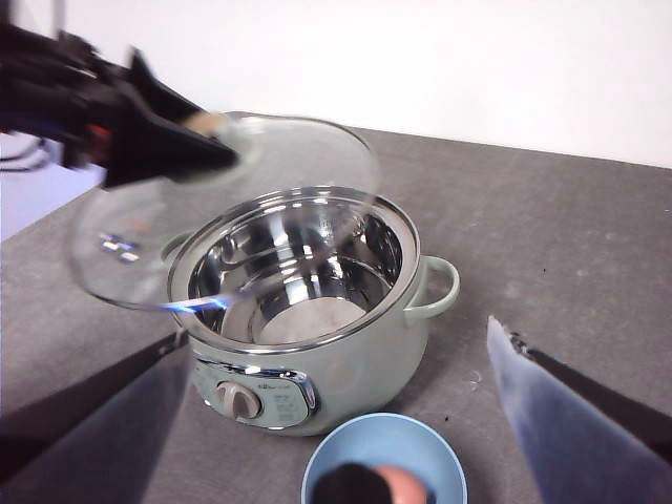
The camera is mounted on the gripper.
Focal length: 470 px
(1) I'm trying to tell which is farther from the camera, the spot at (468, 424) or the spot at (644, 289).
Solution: spot at (644, 289)
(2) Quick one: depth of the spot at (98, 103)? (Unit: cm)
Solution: 30.5
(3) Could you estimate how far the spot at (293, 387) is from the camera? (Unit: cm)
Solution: 36.4
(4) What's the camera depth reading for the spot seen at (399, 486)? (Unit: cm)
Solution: 38.3
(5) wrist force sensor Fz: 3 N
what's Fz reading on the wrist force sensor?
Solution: Fz is reading 3 N.
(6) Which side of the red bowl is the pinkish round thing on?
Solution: The bowl is actually light blue, and the pinkish round thing is in its lower right part.
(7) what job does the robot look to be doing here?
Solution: It looks like a robot arm is taking the glass lid off the cooker or putting it back on.
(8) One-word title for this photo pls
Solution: Cooking
